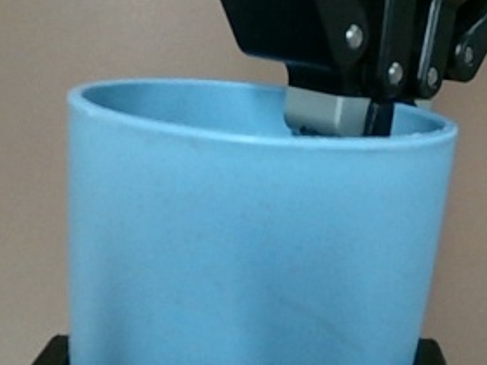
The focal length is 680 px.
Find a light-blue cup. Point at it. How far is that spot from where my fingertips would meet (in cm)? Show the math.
Where the fingertips would meet: pixel (244, 363), depth: about 16.4 cm
Light-blue cup: pixel (253, 258), depth: about 15.0 cm
Forward = object depth - fingertip depth = 15.0 - 16.4 = -1.4 cm
Right of the fingertips: about 0.3 cm
Down from the fingertips: about -2.9 cm
Total distance = sqrt(forward^2 + right^2 + down^2) = sqrt((-1.4)^2 + 0.3^2 + (-2.9)^2) = 3.2 cm
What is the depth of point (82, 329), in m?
0.170
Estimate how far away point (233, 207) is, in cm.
14.6
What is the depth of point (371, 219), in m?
0.156
